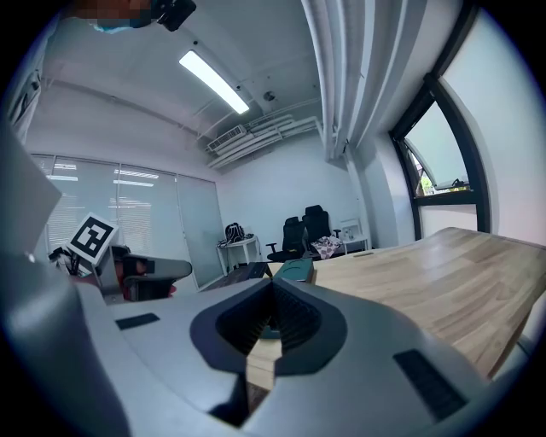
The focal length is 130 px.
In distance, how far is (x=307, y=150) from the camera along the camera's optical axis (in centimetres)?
264.1

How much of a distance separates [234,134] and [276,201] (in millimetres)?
1749

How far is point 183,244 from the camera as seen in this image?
86.68 inches

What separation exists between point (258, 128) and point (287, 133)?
2.110ft

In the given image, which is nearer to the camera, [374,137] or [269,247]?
[374,137]

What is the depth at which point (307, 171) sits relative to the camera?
2.65 m

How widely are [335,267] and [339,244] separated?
1563 millimetres

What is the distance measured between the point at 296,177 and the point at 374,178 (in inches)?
61.18

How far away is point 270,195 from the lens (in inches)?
115.85

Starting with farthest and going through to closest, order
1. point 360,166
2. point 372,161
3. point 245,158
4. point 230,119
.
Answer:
point 245,158 > point 230,119 > point 360,166 > point 372,161

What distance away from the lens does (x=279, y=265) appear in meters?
0.89

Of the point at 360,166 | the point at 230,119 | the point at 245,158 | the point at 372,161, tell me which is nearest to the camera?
the point at 372,161

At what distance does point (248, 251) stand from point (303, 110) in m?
3.52

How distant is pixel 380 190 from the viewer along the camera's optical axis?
1.47 meters

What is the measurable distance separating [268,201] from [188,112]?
2.61 meters

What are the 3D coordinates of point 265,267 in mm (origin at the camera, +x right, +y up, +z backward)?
(-41, -276, -654)

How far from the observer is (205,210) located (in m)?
2.87

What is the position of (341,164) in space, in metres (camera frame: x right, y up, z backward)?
(1.415, 1.062, -2.392)

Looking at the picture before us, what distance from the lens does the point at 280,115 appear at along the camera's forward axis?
236.3 centimetres

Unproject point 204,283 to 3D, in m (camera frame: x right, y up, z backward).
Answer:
(-1.468, -1.453, -2.362)

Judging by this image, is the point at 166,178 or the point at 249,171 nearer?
the point at 166,178

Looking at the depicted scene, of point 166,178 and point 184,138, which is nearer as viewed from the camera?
point 166,178

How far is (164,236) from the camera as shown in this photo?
187.9 centimetres
